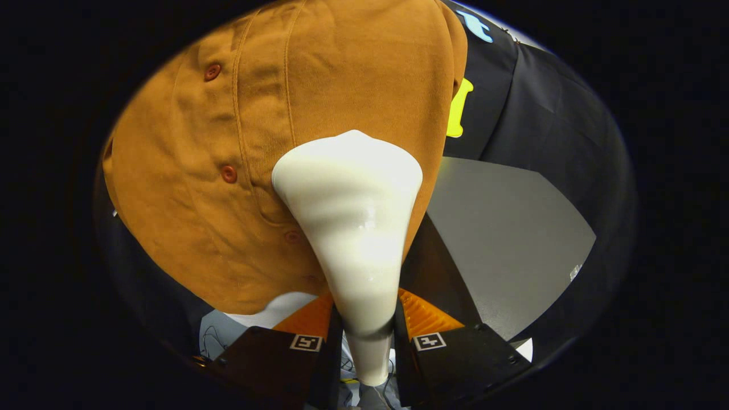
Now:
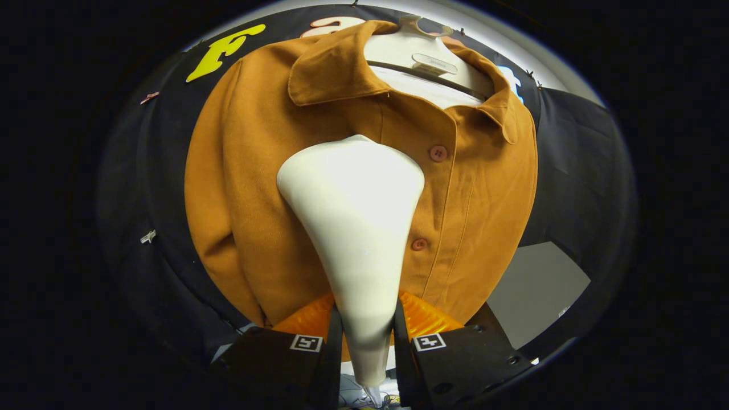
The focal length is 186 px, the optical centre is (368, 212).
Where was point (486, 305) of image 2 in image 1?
[428, 222]
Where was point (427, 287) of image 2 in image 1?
[246, 148]
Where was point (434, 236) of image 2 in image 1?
[229, 60]
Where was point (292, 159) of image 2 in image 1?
moved
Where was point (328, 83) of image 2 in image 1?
moved
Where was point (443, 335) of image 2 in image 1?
on the gripper
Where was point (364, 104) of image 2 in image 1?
moved
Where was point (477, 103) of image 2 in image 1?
out of view
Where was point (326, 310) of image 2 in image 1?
on the gripper
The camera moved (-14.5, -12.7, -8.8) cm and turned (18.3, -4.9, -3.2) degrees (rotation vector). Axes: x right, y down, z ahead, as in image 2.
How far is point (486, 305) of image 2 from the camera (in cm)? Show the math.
Match in image 1: (428, 222)
Lens distortion: too large to triangulate
Estimated depth ≈ 25.5 cm
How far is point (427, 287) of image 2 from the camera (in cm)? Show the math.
Match in image 1: (246, 148)
Lens distortion: too large to triangulate
Estimated depth ≈ 20.7 cm
